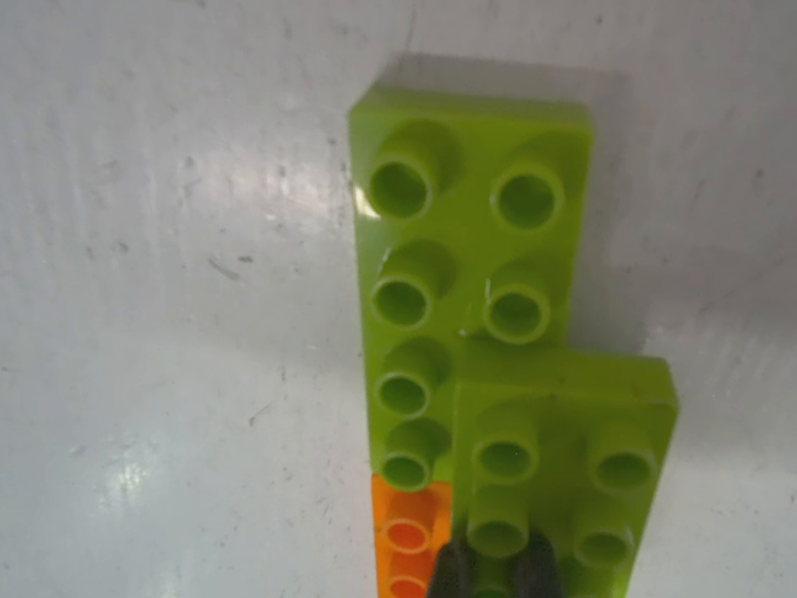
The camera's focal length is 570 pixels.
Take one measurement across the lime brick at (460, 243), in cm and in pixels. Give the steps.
Real span: about 6.2 cm
Edge pixels: (439, 480), (473, 98)
Span in the image = sqrt((473 - 439)^2 + (480 - 98)^2) = 384 px
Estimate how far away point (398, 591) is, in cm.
11.3
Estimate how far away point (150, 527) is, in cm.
12.4
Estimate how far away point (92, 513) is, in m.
0.123
